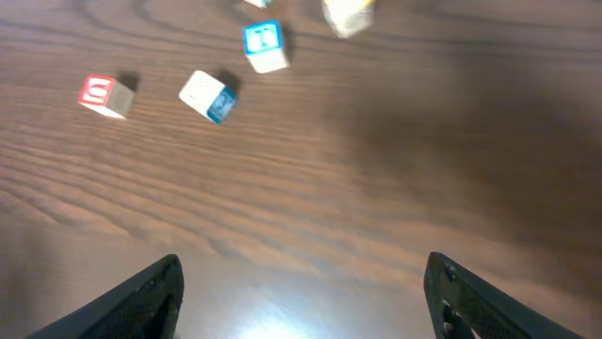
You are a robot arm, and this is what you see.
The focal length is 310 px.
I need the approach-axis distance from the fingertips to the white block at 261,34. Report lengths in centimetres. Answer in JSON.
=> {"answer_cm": 21.5}
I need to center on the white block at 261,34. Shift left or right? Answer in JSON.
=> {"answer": "left"}
